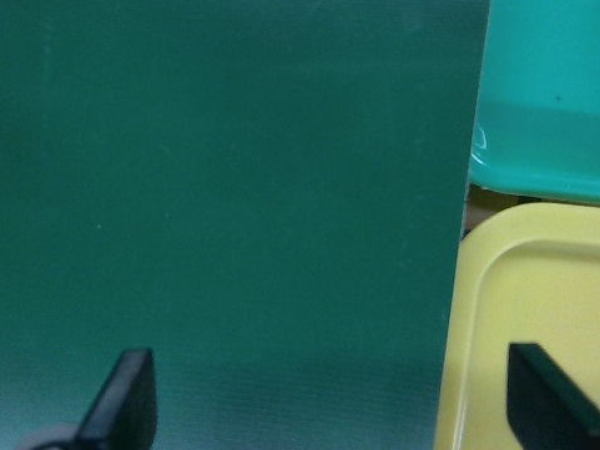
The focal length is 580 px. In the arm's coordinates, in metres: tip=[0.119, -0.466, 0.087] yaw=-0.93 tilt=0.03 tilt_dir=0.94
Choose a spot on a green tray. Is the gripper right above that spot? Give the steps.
Green tray: at (579, 120)
Going straight down, the gripper lands at: (323, 329)
Error right in the picture ~ 0.110 m
Error up in the picture ~ 0.062 m
Picture right, in the arm's axes = (cos(yaw), sin(yaw)) = (cos(-0.93), sin(-0.93)) = (0.598, -0.802)
Picture up, in the arm's axes = (-sin(yaw), cos(yaw)) = (0.802, 0.598)
Move = error right * picture right + error up * picture up = 0.110 * (0.598, -0.802) + 0.062 * (0.802, 0.598) = (0.116, -0.051) m
Goal = tip + move = (0.119, -0.466) + (0.116, -0.051) = (0.235, -0.517) m
Distance to move = sqrt(0.116**2 + (-0.051)**2) = 0.127 m
Lined up (within 0.02 m)? 0.127 >= 0.02, so no
